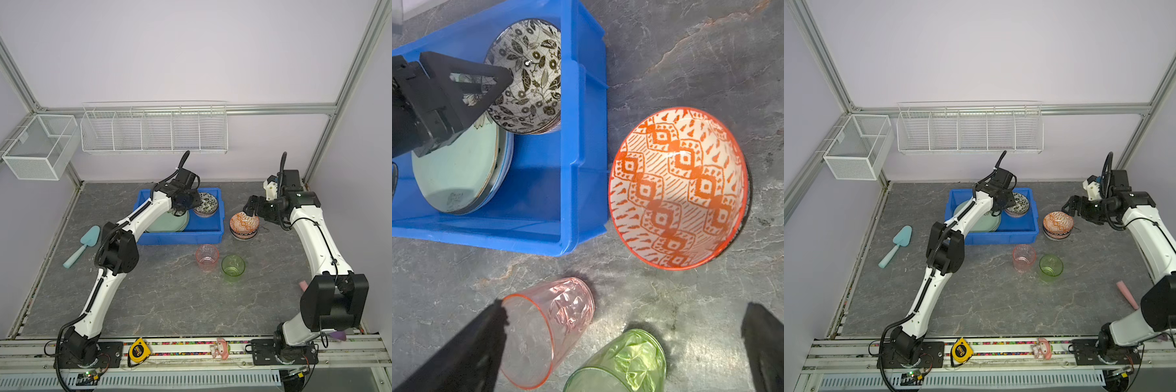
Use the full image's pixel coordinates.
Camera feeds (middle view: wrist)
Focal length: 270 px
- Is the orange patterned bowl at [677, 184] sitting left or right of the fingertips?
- right
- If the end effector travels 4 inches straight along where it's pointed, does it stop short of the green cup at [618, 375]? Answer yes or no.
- no
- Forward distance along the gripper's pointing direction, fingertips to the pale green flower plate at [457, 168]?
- 29.7 centimeters
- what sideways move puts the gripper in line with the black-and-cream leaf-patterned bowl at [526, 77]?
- left 11.9 centimeters
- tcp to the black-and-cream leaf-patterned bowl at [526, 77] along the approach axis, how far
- 29.1 centimeters
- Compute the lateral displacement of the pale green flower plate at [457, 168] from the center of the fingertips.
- left 24.4 centimeters
